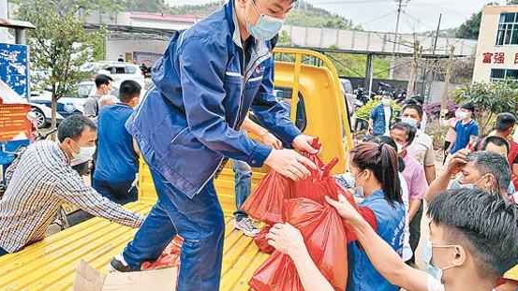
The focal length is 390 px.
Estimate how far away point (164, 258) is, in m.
2.291
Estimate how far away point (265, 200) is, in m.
2.318
